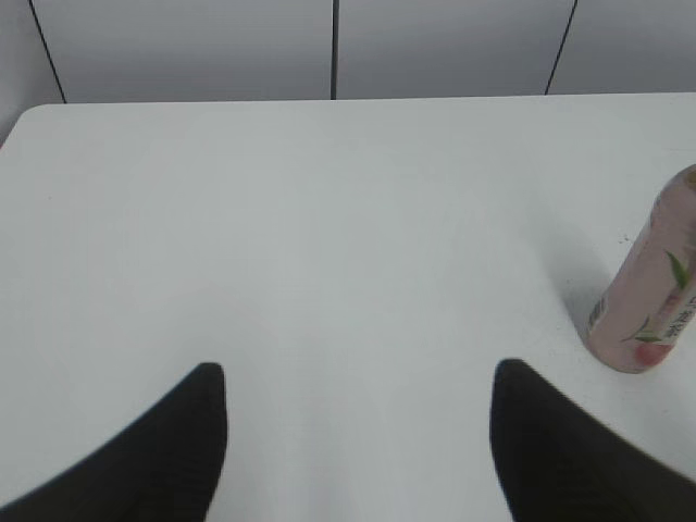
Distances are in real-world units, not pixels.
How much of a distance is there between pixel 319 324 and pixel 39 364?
0.659 feet

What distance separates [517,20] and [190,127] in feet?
1.420

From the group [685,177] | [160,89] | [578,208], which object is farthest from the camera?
[160,89]

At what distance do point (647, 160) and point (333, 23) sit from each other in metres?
0.396

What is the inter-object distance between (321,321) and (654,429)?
24.4 cm

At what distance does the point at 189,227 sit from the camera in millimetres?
488

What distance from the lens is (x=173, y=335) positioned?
0.406 metres

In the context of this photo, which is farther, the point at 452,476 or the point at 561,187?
the point at 561,187

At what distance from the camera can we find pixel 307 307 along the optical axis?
42.9 centimetres

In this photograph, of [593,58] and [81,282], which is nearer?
[81,282]

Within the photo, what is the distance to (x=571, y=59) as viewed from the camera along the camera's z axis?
0.733 meters

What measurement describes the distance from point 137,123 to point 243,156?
13.7 centimetres

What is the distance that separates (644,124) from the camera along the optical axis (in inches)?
25.22

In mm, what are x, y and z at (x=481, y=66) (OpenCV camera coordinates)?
(181, -240, 730)

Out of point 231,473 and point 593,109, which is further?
point 593,109

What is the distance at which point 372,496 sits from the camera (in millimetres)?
327

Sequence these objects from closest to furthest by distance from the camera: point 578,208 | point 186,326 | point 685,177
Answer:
1. point 685,177
2. point 186,326
3. point 578,208

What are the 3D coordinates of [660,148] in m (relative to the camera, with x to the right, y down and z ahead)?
(0.350, -0.106, 0.605)

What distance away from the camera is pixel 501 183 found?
0.552 m

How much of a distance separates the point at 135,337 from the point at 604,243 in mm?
410

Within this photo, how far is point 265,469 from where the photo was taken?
0.337 meters

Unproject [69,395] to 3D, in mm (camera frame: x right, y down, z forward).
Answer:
(-190, 104, 368)

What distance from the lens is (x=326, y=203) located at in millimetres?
521
